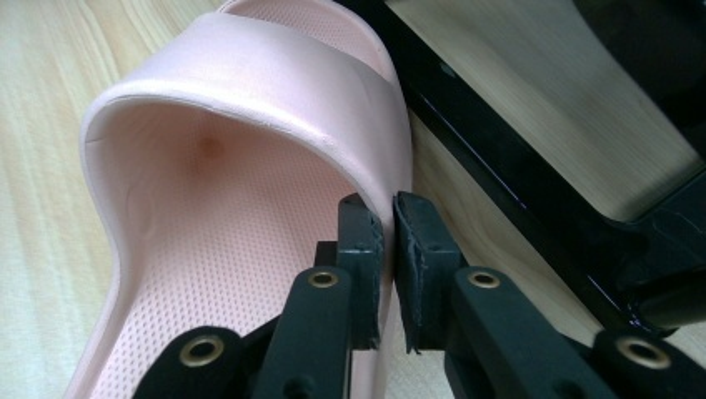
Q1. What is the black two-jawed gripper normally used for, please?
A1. Grasping and holding objects.

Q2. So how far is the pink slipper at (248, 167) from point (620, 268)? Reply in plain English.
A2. roughly 16.0 centimetres

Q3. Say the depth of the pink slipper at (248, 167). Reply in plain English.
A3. I'd say 16.4 centimetres.

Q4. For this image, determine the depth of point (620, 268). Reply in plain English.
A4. Looks like 14.2 centimetres.

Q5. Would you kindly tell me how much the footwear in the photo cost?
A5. I'm afraid I can't tell its price from the photo.

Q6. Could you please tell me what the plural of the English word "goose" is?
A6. The plural of "goose" is "geese".

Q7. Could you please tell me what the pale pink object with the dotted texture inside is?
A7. It is a slip-on slipper.

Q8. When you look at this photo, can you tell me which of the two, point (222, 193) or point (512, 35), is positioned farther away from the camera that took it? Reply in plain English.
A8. That would be point (512, 35).

